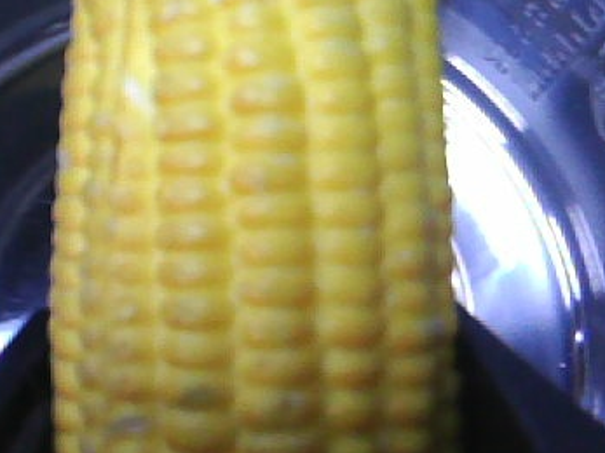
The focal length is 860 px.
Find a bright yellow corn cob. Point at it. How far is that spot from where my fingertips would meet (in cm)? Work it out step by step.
Where the fingertips would meet: pixel (251, 368), depth ~ 11.7 cm
Bright yellow corn cob: pixel (253, 319), depth ~ 8.1 cm
Ahead = object depth - fingertip depth = 8.1 - 11.7 = -3.6 cm
Right of the fingertips ~ -0.1 cm
Down from the fingertips ~ -1.4 cm
Straight-line distance = sqrt(ahead**2 + right**2 + down**2) = sqrt((-3.6)**2 + (-0.1)**2 + (-1.4)**2) = 3.9 cm
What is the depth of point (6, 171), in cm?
23.3
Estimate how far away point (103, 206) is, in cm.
8.8
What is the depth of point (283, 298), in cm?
8.2
